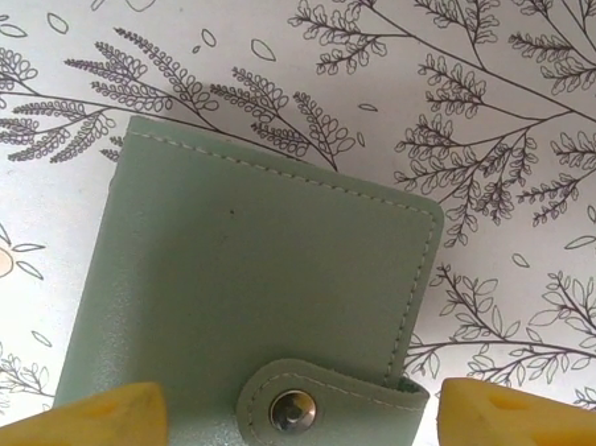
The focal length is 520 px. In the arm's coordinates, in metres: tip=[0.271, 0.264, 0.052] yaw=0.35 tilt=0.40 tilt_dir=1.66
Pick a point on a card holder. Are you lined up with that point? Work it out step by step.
Card holder: pixel (255, 275)
Going straight down, the gripper lands at: (303, 402)
Offset right in the picture ≈ -0.009 m
Offset up in the picture ≈ 0.023 m
Picture right, in the arm's axes = (cos(yaw), sin(yaw)) = (cos(0.35), sin(0.35)) = (0.939, 0.343)
Picture up, in the arm's axes = (-sin(yaw), cos(yaw)) = (-0.343, 0.939)
Move = offset right × picture right + offset up × picture up = -0.009 × (0.939, 0.343) + 0.023 × (-0.343, 0.939) = (-0.016, 0.019) m
Target = tip + move = (0.271, 0.264) + (-0.016, 0.019) = (0.255, 0.283) m
Distance to move = √((-0.016)² + 0.019²) = 0.025 m
Lined up (within 0.02 m)? 0.025 ≥ 0.02, so no
